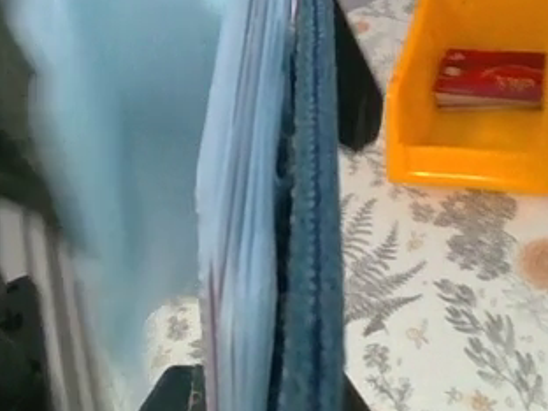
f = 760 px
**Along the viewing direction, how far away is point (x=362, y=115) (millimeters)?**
Maybe 143 millimeters.

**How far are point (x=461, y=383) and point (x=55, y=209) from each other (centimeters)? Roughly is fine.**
They're about 41 centimeters apart.

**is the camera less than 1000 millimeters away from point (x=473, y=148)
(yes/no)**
Yes.

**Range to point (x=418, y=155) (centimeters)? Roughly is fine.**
56 centimeters or so.

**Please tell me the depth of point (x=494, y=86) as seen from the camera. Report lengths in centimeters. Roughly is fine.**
I'd say 61 centimeters.

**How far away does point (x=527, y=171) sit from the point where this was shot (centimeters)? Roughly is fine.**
53 centimeters or so.

